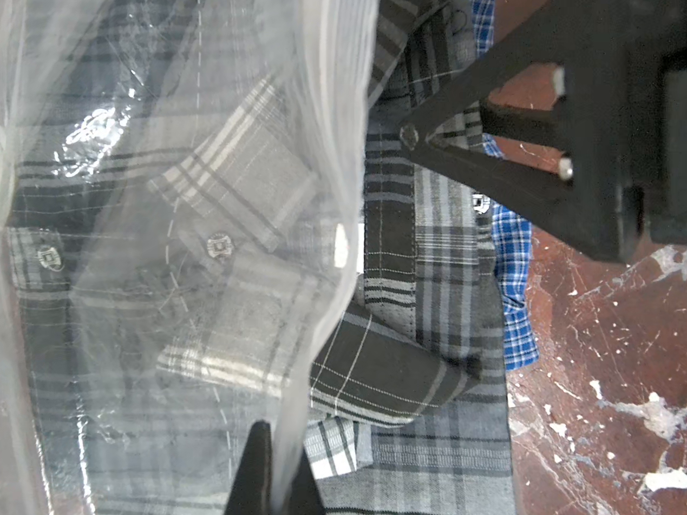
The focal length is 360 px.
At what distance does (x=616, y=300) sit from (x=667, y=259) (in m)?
0.032

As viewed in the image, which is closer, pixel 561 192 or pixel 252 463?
pixel 252 463

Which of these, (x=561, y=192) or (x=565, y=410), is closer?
(x=561, y=192)

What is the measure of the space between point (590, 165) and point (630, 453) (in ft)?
0.624

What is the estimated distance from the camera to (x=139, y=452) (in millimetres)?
184

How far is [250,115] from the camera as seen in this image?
0.175 m

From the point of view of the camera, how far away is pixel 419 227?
0.634 ft

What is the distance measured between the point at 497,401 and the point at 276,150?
16.5cm

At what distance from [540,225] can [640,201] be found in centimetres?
2.2

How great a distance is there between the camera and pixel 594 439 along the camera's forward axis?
22.5cm

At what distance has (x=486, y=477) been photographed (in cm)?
20.7

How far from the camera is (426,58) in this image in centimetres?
18.9

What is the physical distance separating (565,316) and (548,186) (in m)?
0.124

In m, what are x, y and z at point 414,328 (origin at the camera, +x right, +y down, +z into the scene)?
(0.035, 0.034, 0.201)

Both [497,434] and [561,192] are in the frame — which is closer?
[561,192]

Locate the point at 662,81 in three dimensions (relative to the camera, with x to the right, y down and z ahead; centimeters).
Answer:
(6.8, -3.6, 9.0)

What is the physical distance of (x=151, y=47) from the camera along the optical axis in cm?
16.7

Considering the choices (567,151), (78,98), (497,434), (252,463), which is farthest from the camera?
(497,434)

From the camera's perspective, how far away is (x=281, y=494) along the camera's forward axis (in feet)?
0.241

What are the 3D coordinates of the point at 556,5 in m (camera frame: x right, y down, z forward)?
(0.053, -0.061, 0.101)

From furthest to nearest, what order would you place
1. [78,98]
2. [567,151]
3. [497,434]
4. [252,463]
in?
[497,434], [78,98], [567,151], [252,463]

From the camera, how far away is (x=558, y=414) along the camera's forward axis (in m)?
0.222

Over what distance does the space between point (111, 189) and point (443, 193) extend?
0.564 ft
